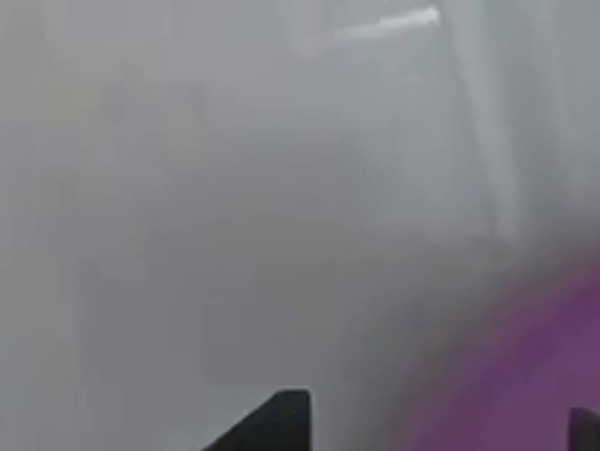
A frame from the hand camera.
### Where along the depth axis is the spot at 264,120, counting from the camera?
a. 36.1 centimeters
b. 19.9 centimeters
b.

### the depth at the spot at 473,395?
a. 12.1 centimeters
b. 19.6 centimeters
b.

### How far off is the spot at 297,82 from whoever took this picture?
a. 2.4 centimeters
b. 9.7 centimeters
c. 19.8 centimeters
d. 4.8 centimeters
c.

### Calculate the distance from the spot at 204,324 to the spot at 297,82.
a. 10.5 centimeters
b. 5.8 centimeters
b.

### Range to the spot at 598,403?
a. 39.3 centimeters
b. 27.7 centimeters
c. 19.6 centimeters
c.

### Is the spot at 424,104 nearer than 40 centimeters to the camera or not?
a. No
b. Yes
b.

